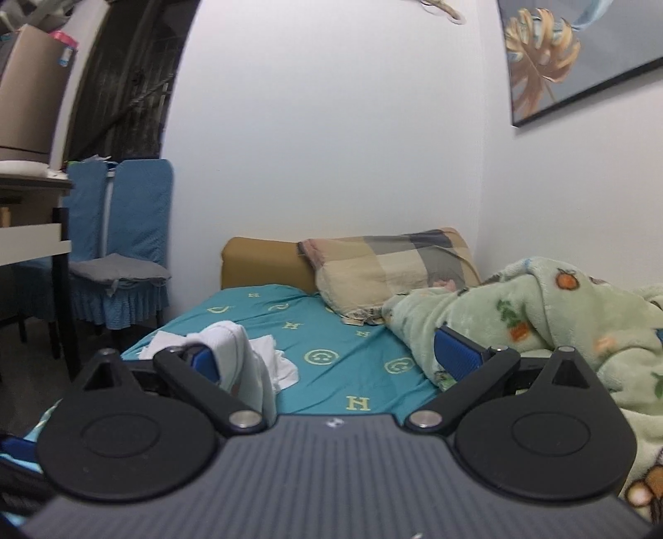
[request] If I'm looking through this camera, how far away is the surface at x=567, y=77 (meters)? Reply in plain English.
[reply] The estimated depth of the surface at x=567, y=77 from the camera is 0.626 meters.
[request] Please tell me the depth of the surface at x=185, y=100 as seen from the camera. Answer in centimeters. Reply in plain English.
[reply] The distance between the lens and the surface at x=185, y=100 is 123.7 centimeters.
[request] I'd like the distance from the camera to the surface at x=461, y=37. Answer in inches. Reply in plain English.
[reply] Relative to the camera, the surface at x=461, y=37 sits at a depth of 48.3 inches.
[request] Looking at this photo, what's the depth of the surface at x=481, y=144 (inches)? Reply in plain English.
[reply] From the lens, the surface at x=481, y=144 is about 50.9 inches away.
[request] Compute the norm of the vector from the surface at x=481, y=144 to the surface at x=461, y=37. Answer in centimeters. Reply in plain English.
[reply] The estimated distance from the surface at x=461, y=37 to the surface at x=481, y=144 is 62.9 centimeters.
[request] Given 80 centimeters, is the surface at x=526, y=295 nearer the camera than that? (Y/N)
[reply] Y
